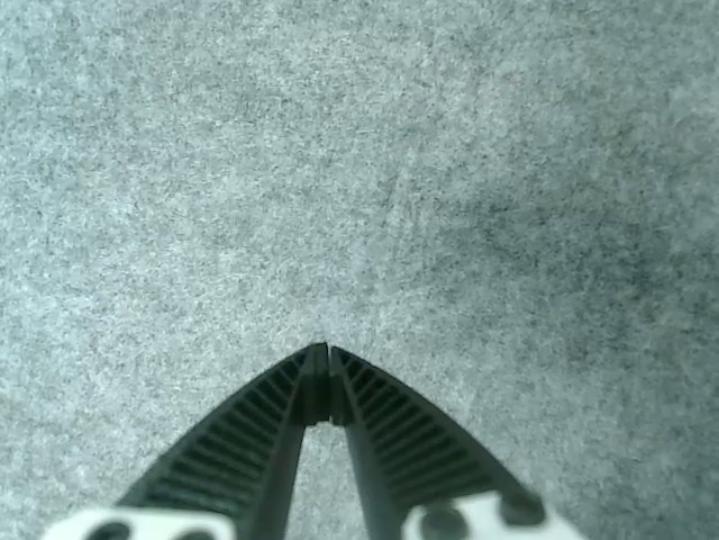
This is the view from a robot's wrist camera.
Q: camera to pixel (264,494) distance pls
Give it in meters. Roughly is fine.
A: About 0.08 meters.
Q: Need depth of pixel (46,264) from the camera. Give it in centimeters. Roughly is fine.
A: About 22 centimeters.
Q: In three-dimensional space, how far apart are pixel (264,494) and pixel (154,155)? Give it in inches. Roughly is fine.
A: About 7 inches.
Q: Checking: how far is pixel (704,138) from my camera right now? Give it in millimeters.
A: About 189 millimeters.
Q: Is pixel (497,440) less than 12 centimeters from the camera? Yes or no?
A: No.
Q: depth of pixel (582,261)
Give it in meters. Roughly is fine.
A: About 0.20 meters.
